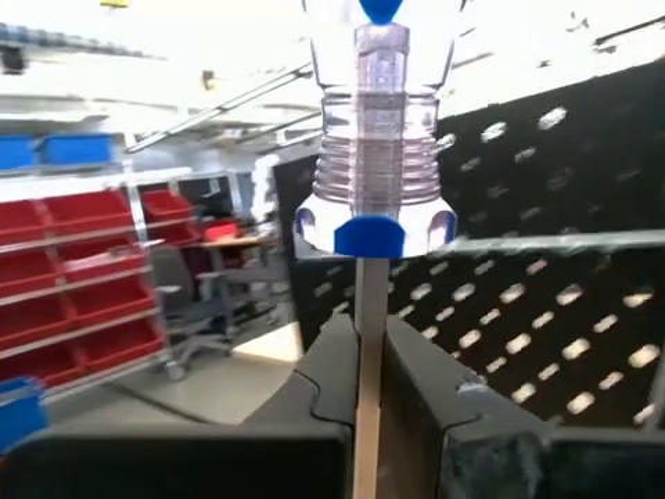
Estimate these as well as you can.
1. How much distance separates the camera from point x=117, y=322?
around 10.7 feet
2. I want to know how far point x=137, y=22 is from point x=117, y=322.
around 8.3 feet
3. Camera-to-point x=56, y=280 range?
around 10.0 feet
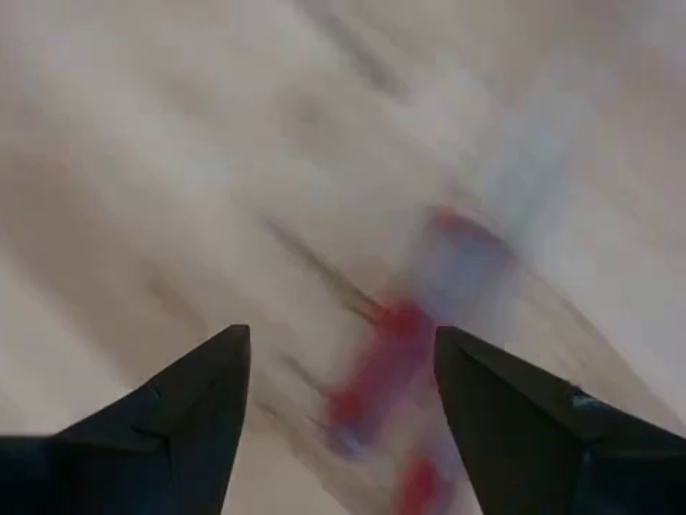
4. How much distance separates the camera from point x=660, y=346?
around 0.7 feet
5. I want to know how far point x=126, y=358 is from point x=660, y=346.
around 0.8 feet
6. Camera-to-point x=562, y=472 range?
around 0.2 feet
